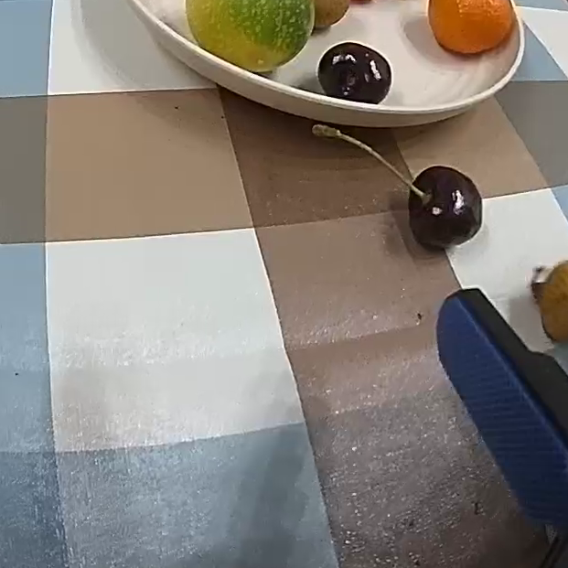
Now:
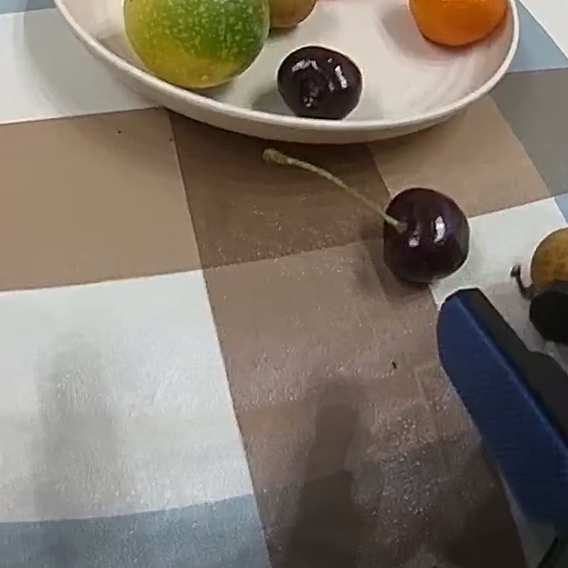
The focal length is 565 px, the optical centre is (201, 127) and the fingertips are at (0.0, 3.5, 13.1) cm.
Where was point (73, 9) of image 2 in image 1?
out of view
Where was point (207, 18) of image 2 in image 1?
[267, 10]
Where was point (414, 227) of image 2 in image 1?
[437, 198]
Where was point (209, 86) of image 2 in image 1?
[263, 70]
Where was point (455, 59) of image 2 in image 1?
[467, 65]
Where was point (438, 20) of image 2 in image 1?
[454, 29]
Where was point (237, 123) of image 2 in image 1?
[288, 103]
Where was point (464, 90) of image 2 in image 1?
[475, 90]
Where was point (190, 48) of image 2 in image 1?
[251, 35]
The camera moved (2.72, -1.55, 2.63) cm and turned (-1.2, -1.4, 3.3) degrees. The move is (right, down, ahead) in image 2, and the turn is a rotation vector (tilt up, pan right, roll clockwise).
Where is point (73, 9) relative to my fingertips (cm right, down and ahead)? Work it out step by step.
Same point in image 1: out of view, so can't triangulate
Depth ≈ 24.4 cm
Right of the camera ≈ -5.7 cm
Down from the camera ≈ -5.3 cm
From the fingertips = (right, down, depth) - fingertips = (-5.7, -5.3, 24.4) - (0.0, 3.5, 13.1) = (-5.7, -8.8, 11.3) cm
Between the fingers? no
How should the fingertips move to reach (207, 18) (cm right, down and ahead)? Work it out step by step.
Same point in image 1: (267, 10)
Lens distortion: small
With the camera's turn undone = (267, 10) rotated by (1.2, 1.4, -3.3) degrees = (274, -7)
Parallax in x = 274 - 207 = 67 px
Pixels from centre = 274 - 201 = 73 px
Depth = (focal length * move right - pixels from centre * move ahead) / parallax = (565 * 2.72 - 73 * 2.63) / 67 = (1536.8 - 191.99) / 67 = 1344.81 / 67 = 20.1 cm
Right of the camera = (x - centre x) * depth / focal length = (207 - 201) * 20.1 / 565 = 0.2 cm
Down from the camera = (y - centre y) * depth / focal length = (18 - 127) * 20.1 / 565 = -3.9 cm
From the fingertips = (right, down, depth) - fingertips = (0.2, -3.9, 20.1) - (0.0, 3.5, 13.1) = (0.2, -7.4, 7.0) cm
Between the fingers? no
